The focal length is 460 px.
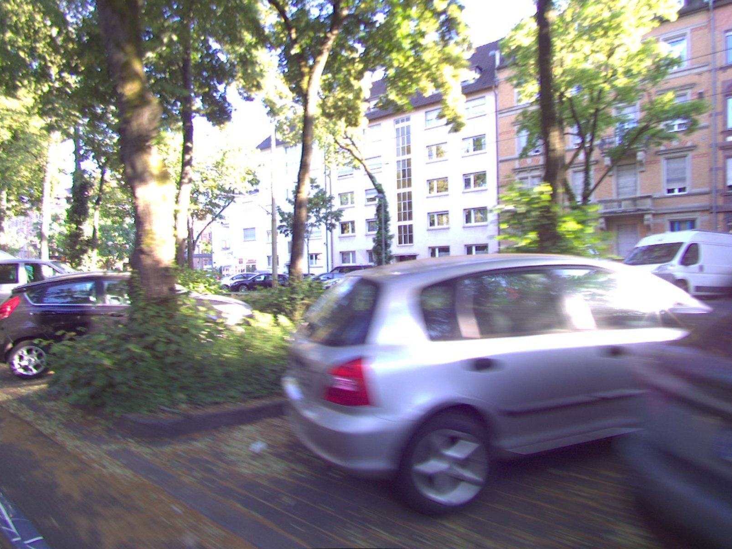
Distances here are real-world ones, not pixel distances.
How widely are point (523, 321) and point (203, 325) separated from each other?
3730 millimetres

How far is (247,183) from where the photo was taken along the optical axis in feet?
121

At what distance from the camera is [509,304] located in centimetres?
319

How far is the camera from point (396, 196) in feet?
132

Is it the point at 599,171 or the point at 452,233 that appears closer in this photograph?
the point at 599,171

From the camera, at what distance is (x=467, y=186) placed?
3922cm

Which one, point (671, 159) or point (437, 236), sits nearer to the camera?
point (671, 159)

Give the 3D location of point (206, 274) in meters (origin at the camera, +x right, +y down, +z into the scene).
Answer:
(-1.88, 0.00, 5.36)

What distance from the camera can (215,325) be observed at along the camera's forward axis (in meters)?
5.82

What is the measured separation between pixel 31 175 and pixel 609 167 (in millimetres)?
34063

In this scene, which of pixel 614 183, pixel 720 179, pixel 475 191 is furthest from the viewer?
pixel 475 191

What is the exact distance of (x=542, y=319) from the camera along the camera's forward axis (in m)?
3.18

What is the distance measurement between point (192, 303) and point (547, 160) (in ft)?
18.7

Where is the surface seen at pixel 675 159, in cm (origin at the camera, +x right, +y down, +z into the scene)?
(1861, -673, 2775)

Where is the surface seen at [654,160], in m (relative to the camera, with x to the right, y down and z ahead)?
(17.67, -6.80, 28.22)

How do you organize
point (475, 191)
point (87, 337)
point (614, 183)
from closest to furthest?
point (87, 337) → point (614, 183) → point (475, 191)

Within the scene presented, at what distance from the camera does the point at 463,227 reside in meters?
36.1

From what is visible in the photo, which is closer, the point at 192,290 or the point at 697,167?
the point at 192,290

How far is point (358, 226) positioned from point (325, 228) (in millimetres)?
3933

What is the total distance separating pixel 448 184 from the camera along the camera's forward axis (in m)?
36.8

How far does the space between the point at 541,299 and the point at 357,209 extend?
3969cm

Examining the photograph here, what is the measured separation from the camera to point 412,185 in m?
38.8

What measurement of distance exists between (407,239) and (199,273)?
114ft
